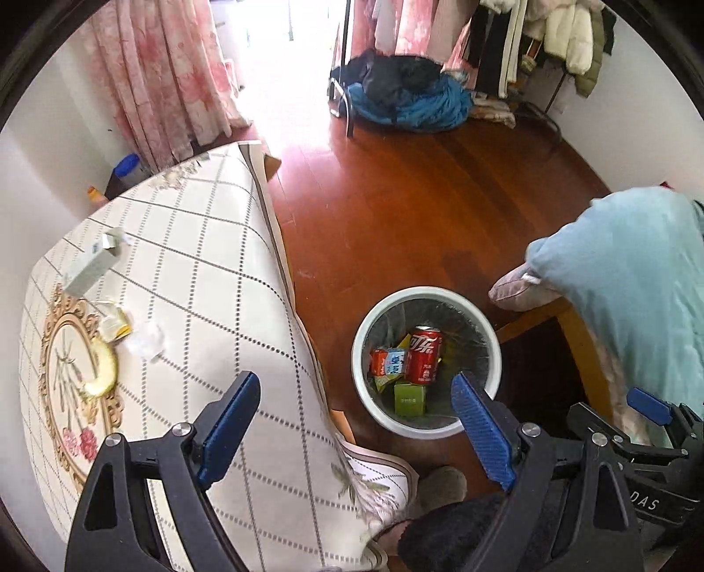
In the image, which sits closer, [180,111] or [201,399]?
[201,399]

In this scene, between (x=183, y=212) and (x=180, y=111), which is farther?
(x=180, y=111)

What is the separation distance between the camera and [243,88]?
50.67 inches

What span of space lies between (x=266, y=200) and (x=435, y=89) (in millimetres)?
1012

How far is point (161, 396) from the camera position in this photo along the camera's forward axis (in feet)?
0.670

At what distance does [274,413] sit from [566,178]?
1695 mm

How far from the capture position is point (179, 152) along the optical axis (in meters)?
0.909

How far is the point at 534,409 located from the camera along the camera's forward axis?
61.9cm

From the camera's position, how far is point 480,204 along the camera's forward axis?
0.899 metres

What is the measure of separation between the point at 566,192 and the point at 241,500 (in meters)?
1.628

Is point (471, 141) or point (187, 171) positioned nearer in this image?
point (187, 171)

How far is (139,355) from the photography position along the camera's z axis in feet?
0.714

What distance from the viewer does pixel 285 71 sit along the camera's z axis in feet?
4.616

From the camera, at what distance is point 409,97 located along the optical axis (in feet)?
2.830

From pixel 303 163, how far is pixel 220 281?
0.855m

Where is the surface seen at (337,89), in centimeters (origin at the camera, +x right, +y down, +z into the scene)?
(-8.3, -102.2, 102.8)

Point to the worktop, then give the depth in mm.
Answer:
(211,263), 263 mm

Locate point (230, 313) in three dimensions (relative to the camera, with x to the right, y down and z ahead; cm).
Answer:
(-12.0, 1.4, 24.3)
